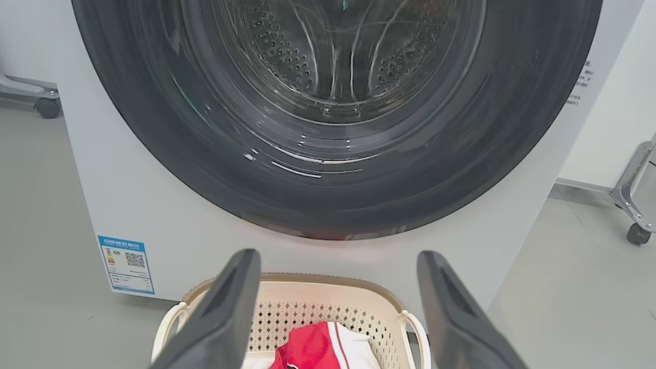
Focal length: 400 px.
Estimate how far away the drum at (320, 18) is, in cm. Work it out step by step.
Real size ≈ 27.7 cm
Edge pixels: (193, 16), (470, 22)
Apparent size = √((470 − 193)² + (22 − 16)²) = 277 px
Depth = focal length × real size / apparent size = 400 × 27.7 / 277 = 40.0 cm
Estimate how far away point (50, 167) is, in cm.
79.2
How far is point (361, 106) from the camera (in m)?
0.457
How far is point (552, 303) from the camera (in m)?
0.771
